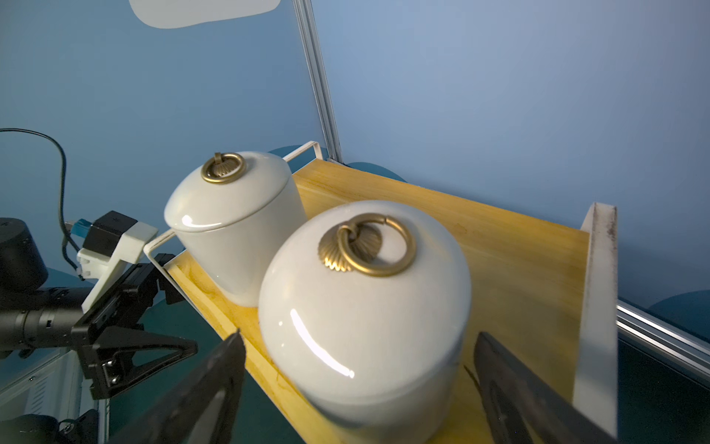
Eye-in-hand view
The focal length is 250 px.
How far from the camera would you say the spot at (x=628, y=169) is, in cm?
Answer: 32.6
From where this photo was taken, how far away is the spot at (x=309, y=269), in cm?
Answer: 8.2
Who's farther from the camera here, the spot at (x=489, y=238) or the spot at (x=328, y=331)?
Answer: spot at (x=489, y=238)
Of the two, the spot at (x=466, y=274) and the spot at (x=532, y=354), which is closest to the camera?
Answer: spot at (x=466, y=274)
Work out how far the spot at (x=510, y=383) is from the spot at (x=628, y=169). [cm]
Answer: 41.5
Let me check the distance from the spot at (x=328, y=331) to the spot at (x=309, y=269). [cm]
Answer: 1.9
How far off is the spot at (x=510, y=383) from whoever took this picture, in cm?
Answer: 7.8
